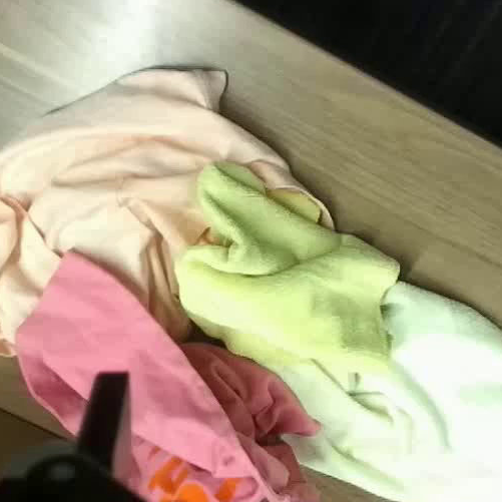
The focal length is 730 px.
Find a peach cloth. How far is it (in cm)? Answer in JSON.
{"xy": [87, 186], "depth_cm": 52.7}
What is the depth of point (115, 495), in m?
0.110
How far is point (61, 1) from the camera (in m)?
0.530
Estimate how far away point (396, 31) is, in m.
1.133
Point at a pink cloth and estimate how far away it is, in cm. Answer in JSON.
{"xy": [215, 410], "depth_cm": 51.7}
